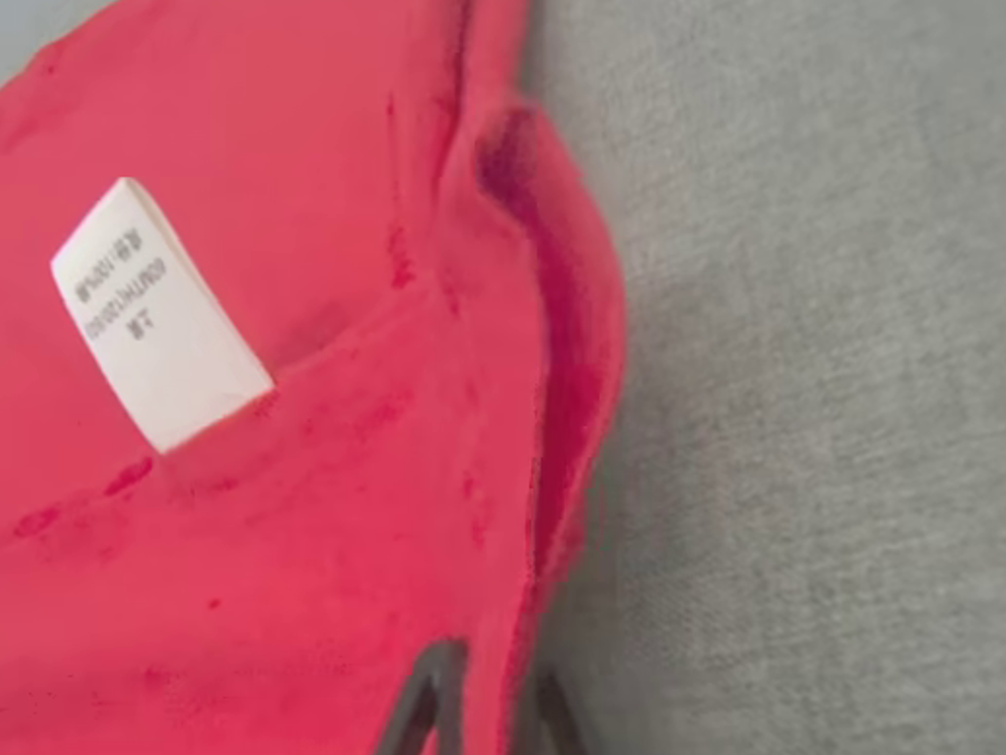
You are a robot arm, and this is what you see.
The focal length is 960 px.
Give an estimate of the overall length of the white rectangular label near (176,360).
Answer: Approx. 0.032 meters.
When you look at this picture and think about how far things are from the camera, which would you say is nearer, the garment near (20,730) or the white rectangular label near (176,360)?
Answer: The white rectangular label.
